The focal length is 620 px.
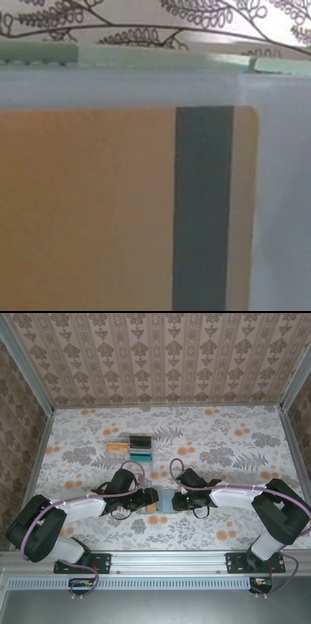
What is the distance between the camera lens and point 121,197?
0.100 m

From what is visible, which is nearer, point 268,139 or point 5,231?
point 5,231

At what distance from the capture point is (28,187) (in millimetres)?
90

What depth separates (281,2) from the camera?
140 mm

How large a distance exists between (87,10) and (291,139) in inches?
1.61

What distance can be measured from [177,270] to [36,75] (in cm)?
4.2

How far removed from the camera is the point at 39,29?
102mm

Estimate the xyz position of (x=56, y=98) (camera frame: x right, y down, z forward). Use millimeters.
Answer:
(-14, -8, 92)

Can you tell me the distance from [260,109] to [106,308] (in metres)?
0.047

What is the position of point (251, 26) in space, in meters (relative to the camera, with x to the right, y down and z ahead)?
(0.020, -0.027, 0.135)

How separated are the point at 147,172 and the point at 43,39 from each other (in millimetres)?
27

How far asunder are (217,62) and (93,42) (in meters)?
0.030

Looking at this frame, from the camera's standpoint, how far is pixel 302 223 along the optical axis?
10.6cm

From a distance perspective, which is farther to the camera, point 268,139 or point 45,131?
point 268,139

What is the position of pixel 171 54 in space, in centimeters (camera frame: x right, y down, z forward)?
(0.3, -1.9, 12.1)

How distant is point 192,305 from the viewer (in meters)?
0.113

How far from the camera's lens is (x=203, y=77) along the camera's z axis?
109 mm

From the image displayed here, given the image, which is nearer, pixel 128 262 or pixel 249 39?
pixel 128 262

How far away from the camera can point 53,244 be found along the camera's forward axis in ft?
0.307

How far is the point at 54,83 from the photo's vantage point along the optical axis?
93mm

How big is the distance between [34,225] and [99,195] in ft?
0.039
